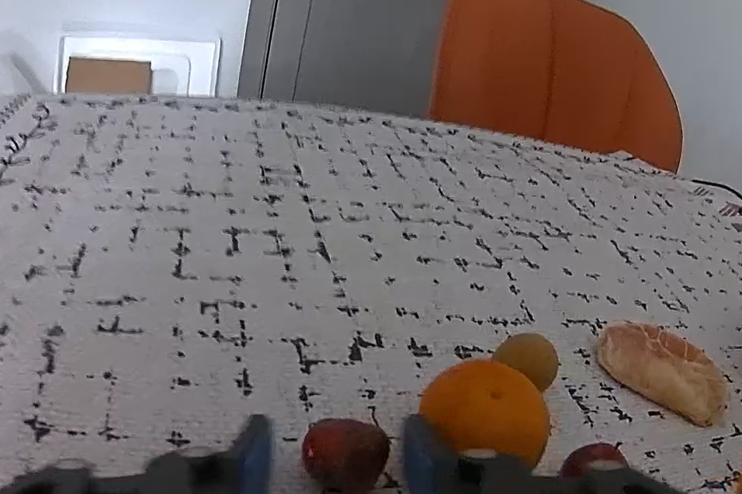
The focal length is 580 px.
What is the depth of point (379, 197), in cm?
32.8
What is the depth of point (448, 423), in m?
0.162
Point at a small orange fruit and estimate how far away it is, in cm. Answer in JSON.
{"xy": [481, 402], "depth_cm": 16.2}
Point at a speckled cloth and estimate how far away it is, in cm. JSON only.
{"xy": [105, 282], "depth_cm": 21.7}
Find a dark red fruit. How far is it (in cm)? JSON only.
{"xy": [343, 450], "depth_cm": 15.5}
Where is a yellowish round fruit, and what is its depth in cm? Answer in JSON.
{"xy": [528, 353], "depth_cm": 20.8}
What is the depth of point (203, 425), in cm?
17.4
